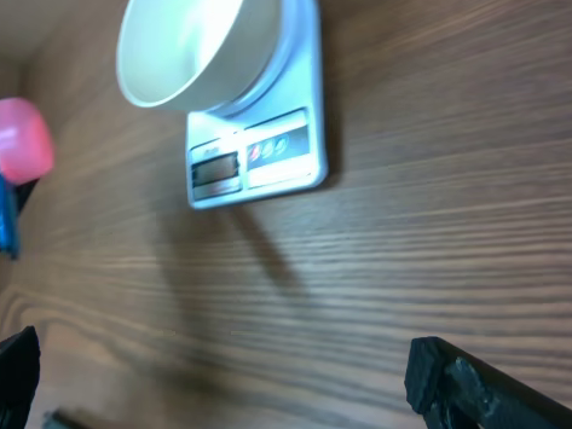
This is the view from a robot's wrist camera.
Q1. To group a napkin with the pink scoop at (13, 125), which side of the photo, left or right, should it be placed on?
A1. left

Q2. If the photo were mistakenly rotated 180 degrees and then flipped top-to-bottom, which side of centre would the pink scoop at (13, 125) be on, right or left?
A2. right

